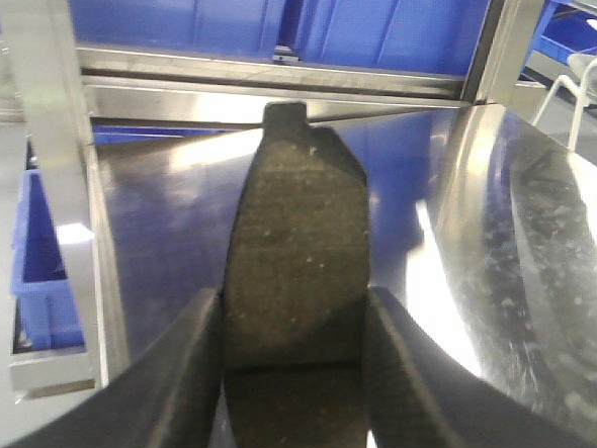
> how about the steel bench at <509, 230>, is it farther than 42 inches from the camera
no
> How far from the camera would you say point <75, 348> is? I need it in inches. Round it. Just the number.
34
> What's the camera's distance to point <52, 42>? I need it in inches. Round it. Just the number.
20
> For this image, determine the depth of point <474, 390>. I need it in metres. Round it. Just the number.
0.08
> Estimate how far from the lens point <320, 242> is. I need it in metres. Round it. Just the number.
0.11
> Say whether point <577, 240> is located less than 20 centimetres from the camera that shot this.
no
